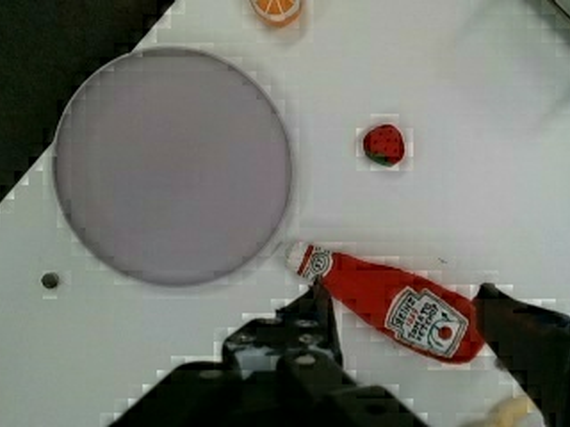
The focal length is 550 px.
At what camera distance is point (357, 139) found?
0.583 m

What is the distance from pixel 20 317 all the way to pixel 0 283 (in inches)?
1.58

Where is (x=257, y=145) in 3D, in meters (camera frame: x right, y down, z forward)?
(-0.029, -0.072, 0.577)

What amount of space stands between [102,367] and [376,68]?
1.400 feet

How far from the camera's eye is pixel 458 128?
584mm

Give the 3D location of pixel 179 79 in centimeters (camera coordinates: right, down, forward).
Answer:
(-10.7, -13.6, 56.0)

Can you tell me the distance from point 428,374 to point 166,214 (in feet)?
1.071

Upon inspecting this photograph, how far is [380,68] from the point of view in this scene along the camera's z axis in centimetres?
58.2

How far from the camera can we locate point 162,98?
559mm

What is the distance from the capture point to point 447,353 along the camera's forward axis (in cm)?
54.2

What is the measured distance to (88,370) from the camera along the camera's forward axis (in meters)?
0.581

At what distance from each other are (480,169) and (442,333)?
0.589 ft

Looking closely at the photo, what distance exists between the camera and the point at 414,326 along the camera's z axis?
54.5 centimetres

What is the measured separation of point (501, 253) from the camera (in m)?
0.584

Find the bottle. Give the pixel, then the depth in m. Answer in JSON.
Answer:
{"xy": [390, 303], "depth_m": 0.552}
